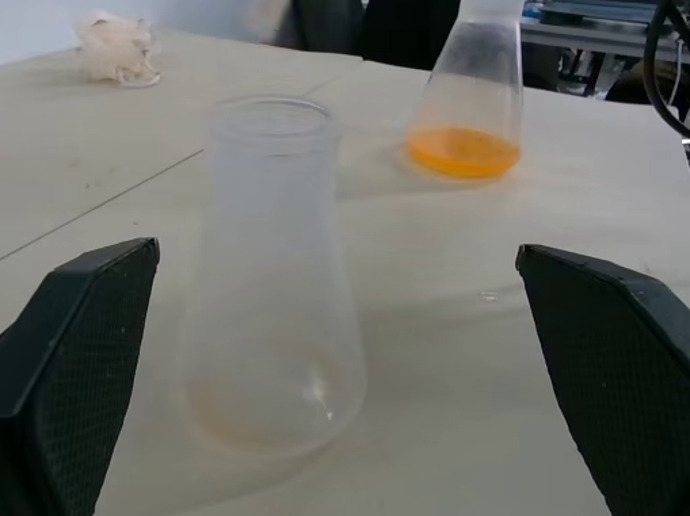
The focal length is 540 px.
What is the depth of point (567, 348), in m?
0.086
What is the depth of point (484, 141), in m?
0.433
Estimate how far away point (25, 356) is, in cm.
6.1
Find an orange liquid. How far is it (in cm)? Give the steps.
Position in the image: (462, 152)
Edges: (407, 153), (518, 153)
Size in the image = 518 - 407 = 111 px
True size ≈ 9.0 cm
Depth = focal length × true size / size in the image = 540 × 9.0 / 111 = 43.8 cm
